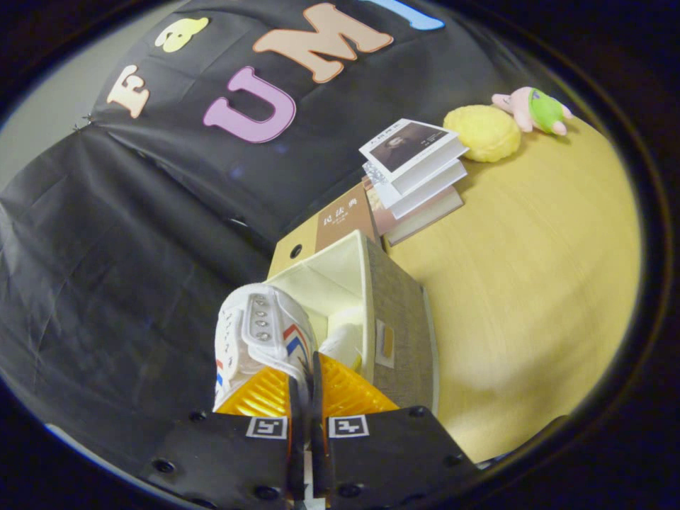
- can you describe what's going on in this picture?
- a gripper with orange fingers is at a white shoe with red and blue stripes, beside an open fabric bin on a light wooden surface. behind the bin are some books or boxes, a yellow plush item and a pink and green toy. a black cloth with colorful letters hangs in the background.
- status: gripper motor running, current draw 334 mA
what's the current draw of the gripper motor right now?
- the gripper motor is drawing 334 mA.
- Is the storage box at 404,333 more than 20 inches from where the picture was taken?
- No
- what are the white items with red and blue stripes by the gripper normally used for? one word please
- walking
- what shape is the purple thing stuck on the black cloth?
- it's shaped like the letter u.
